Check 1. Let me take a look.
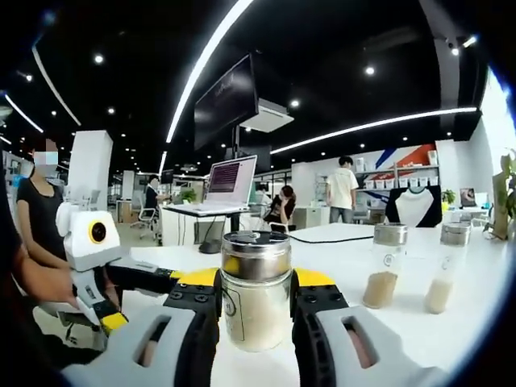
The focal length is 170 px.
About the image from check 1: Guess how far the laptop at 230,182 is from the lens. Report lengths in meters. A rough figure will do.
Close to 0.8 m.
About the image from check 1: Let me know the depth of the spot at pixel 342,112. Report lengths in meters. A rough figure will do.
Roughly 3.2 m from the viewpoint.
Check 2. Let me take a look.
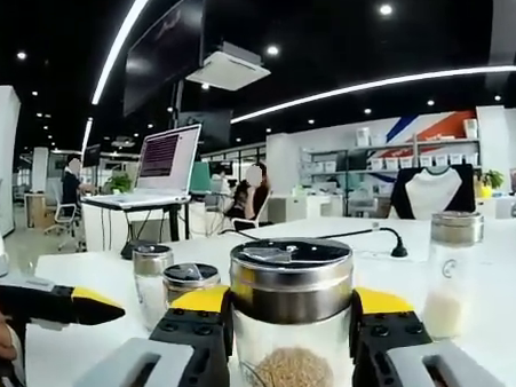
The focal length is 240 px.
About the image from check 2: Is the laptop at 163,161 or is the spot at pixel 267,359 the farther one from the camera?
The laptop at 163,161 is deeper.
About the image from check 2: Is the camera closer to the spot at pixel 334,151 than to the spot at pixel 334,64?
no
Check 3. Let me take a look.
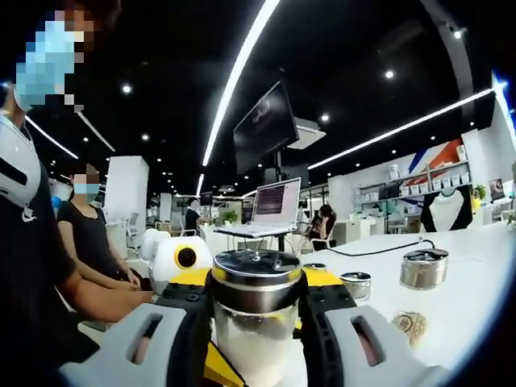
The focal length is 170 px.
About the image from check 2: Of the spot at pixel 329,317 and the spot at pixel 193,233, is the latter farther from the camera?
yes
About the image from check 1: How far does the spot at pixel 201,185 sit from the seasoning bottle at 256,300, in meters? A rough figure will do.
approx 6.0 m
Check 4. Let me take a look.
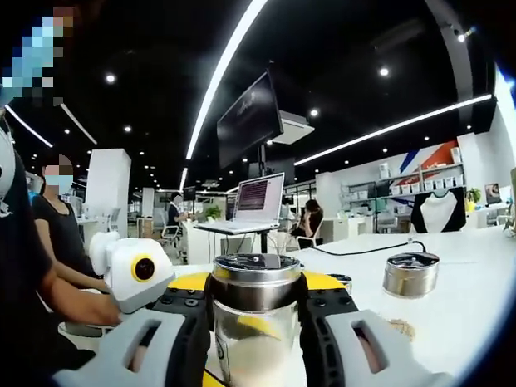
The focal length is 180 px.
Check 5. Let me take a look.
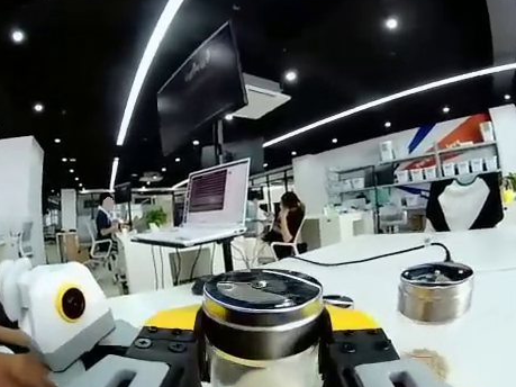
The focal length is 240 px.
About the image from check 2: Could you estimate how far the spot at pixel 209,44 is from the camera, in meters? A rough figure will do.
It's roughly 2.7 m from the lens.
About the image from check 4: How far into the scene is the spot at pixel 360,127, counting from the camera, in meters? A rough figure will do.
3.5 m from the camera.
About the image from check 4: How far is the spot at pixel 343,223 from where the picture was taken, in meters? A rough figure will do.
Close to 3.1 m.
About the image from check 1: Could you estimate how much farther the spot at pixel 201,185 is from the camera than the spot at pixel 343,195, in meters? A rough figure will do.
Estimated 3.3 m.
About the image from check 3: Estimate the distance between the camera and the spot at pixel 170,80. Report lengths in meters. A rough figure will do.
2.1 m, roughly.
